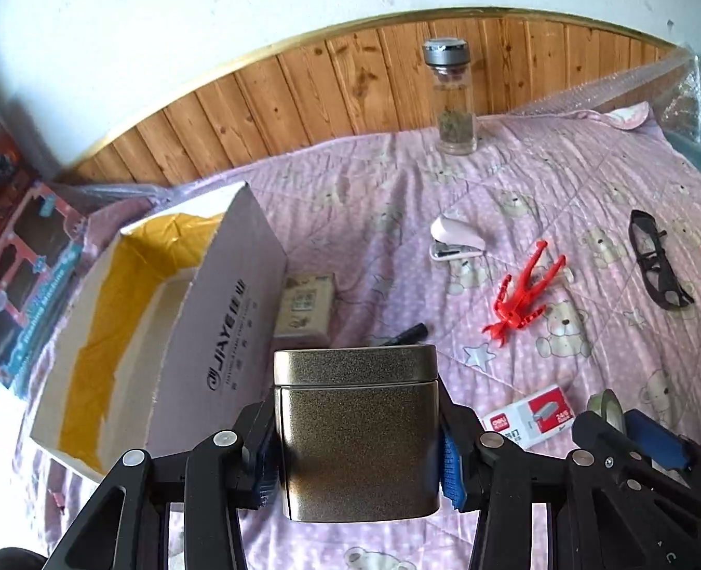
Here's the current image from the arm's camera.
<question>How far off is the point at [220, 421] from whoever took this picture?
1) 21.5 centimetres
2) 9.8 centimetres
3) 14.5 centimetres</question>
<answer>1)</answer>
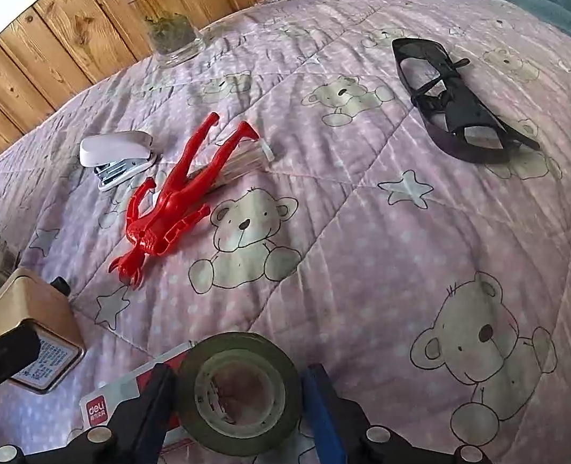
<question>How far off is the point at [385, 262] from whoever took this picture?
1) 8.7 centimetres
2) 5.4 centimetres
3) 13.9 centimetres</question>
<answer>3)</answer>
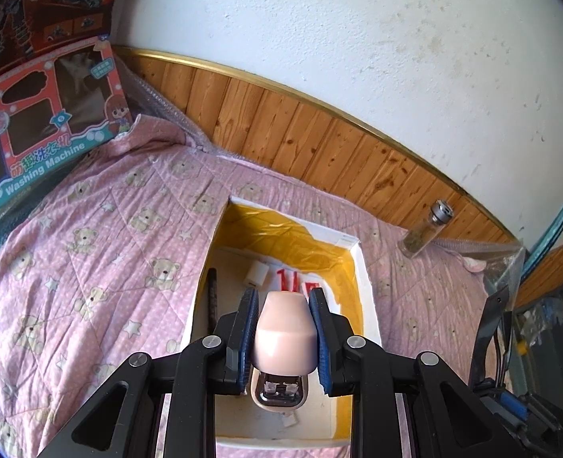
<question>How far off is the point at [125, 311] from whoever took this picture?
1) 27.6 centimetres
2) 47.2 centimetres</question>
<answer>1)</answer>
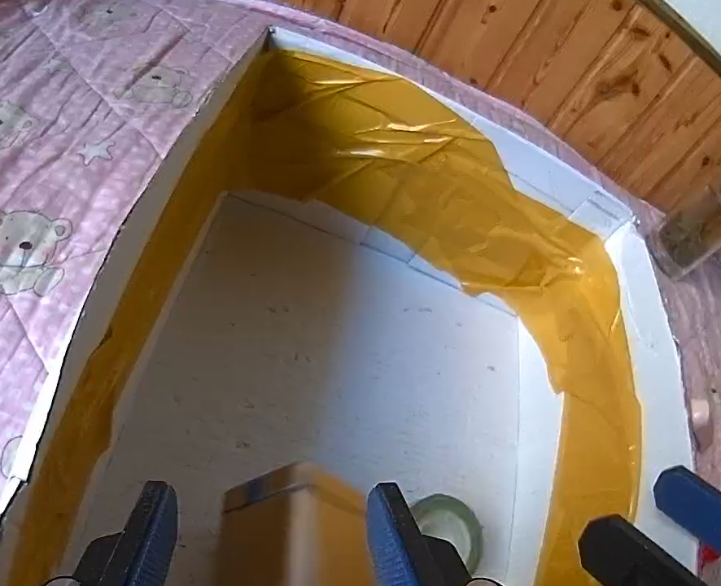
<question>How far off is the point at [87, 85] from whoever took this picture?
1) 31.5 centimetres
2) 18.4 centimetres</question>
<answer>1)</answer>
